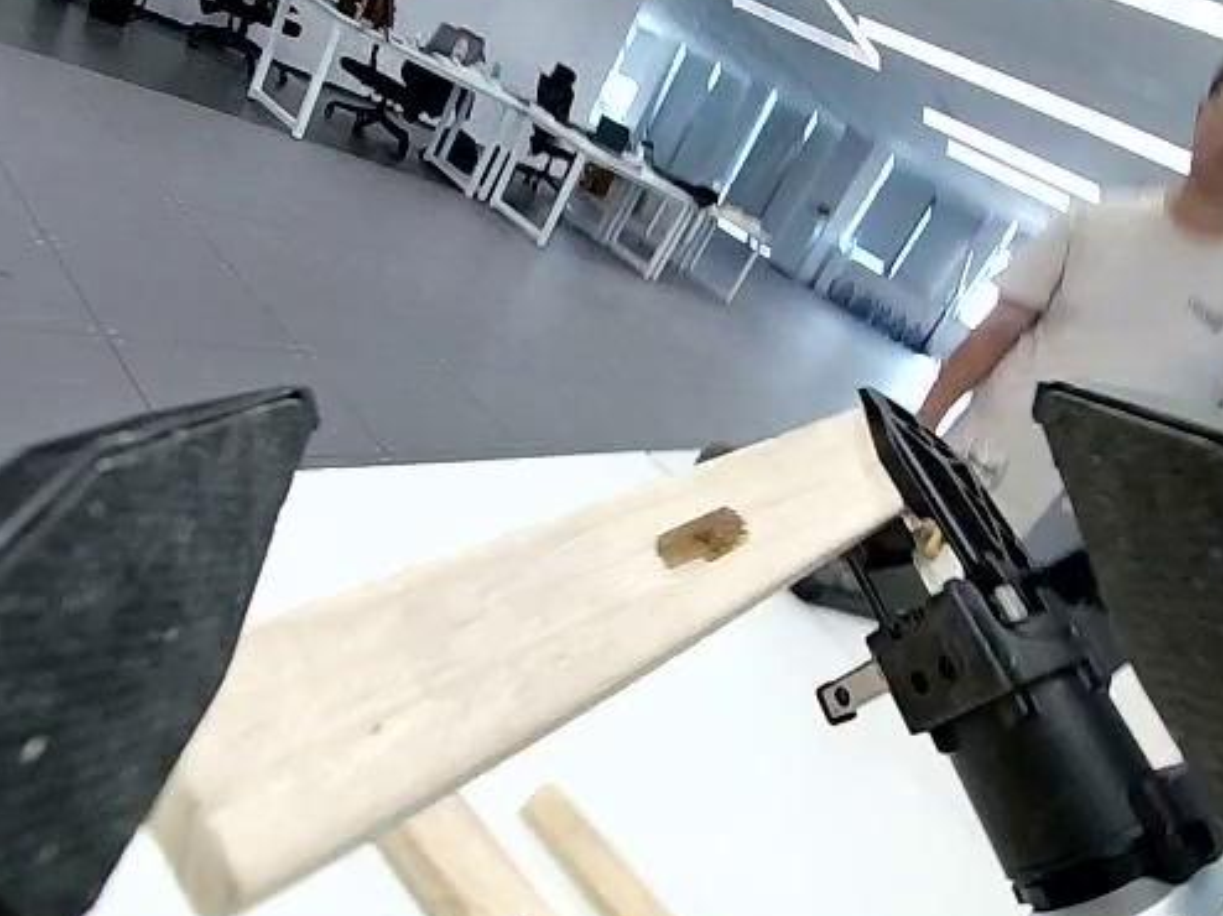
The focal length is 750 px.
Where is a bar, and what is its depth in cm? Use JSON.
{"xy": [535, 632], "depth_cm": 14.9}
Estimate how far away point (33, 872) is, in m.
0.054
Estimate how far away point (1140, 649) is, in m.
0.075
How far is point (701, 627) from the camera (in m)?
0.171
